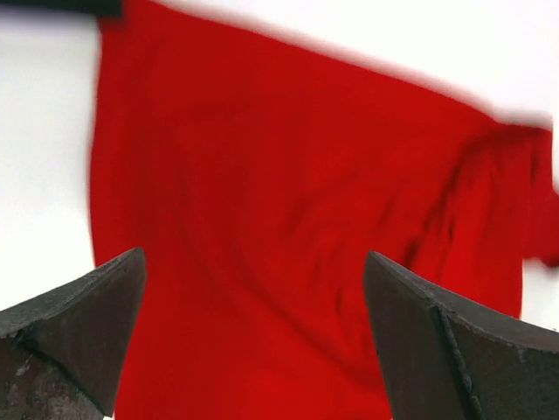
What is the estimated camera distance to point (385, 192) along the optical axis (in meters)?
0.391

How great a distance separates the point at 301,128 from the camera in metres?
0.363

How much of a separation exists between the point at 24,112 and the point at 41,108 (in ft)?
0.041

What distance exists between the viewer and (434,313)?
0.303 ft

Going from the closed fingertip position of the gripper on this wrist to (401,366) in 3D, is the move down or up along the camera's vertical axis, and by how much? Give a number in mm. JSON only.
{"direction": "down", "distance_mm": 27}

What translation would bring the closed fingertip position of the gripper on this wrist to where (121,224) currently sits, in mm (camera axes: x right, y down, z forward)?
(-120, -7, 155)

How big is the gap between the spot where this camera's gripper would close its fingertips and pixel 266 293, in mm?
204

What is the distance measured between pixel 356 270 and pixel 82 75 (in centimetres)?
30.0

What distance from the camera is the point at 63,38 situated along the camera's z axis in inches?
11.55

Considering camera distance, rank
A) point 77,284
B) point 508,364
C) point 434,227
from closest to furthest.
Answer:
1. point 508,364
2. point 77,284
3. point 434,227

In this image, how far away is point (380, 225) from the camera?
38.7cm

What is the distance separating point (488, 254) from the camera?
425 millimetres

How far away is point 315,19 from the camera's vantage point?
1.230 ft

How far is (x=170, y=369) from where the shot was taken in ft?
1.033

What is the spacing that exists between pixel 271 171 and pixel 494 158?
0.267 meters

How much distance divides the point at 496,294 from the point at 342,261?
186 mm

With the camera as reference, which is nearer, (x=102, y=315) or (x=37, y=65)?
(x=102, y=315)

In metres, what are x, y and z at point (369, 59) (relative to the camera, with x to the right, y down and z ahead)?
(0.091, -0.154, 0.395)

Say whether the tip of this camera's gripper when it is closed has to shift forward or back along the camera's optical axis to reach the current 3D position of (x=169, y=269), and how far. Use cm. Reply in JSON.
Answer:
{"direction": "forward", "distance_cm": 16.9}

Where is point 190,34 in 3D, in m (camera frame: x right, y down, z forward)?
(-0.078, -0.154, 0.327)

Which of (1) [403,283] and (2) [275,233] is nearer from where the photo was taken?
(1) [403,283]

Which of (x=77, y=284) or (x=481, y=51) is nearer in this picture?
(x=77, y=284)

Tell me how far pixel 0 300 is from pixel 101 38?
224 mm

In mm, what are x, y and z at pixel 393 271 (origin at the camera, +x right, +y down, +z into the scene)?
(36, 19, 121)

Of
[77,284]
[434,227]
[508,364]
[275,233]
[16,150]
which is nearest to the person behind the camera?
[508,364]

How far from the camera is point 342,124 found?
378 millimetres

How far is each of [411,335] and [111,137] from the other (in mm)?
279
